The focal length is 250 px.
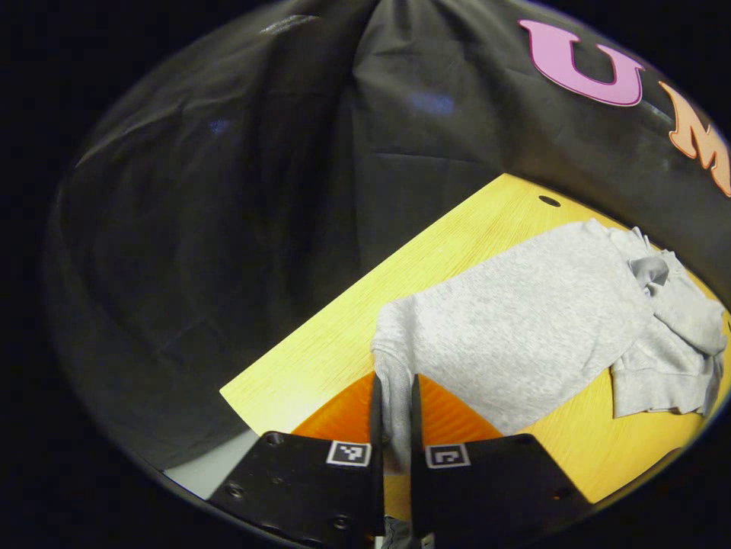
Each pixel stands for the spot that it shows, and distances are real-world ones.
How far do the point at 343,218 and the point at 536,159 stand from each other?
56.0 centimetres

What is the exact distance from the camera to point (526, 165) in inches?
18.23

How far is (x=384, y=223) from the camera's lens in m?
0.720

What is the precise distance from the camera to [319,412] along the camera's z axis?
0.089 meters

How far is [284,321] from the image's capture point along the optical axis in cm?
63.3

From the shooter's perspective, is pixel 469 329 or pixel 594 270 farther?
pixel 594 270

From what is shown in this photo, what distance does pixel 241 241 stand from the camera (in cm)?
42.2

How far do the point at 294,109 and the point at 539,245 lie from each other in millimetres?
488

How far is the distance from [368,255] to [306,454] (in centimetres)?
79.3

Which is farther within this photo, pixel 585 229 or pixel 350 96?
pixel 350 96

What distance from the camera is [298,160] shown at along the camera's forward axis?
0.446 m

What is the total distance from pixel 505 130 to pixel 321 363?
64.8 cm

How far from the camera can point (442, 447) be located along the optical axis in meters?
0.057

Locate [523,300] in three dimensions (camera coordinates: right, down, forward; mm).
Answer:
(136, 25, 178)

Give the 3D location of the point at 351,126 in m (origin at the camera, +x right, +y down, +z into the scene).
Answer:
(-0.052, -0.430, 0.524)

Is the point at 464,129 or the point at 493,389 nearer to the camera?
the point at 493,389

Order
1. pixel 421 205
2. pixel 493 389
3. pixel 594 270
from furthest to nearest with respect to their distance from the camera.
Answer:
pixel 421 205 > pixel 594 270 > pixel 493 389

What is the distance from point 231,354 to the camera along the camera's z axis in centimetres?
50.1

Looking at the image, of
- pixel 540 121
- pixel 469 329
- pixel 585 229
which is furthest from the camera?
pixel 540 121

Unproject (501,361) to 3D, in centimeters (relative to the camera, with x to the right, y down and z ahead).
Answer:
(9.1, 6.8, 13.7)

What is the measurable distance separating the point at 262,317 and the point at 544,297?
571mm

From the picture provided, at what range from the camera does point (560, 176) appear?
41.7cm

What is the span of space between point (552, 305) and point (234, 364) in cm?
65.5
